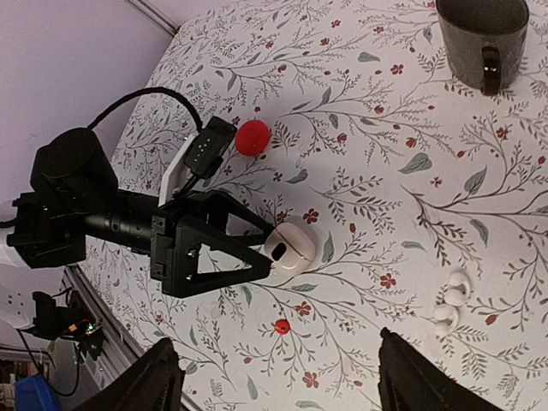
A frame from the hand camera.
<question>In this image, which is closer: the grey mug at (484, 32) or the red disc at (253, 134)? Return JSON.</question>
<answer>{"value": "grey mug"}</answer>
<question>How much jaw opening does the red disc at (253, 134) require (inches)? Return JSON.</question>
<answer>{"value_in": 1.9}</answer>
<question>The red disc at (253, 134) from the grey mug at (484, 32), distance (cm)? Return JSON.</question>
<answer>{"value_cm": 28.2}</answer>
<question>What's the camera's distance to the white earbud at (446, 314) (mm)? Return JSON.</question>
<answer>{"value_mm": 197}</answer>
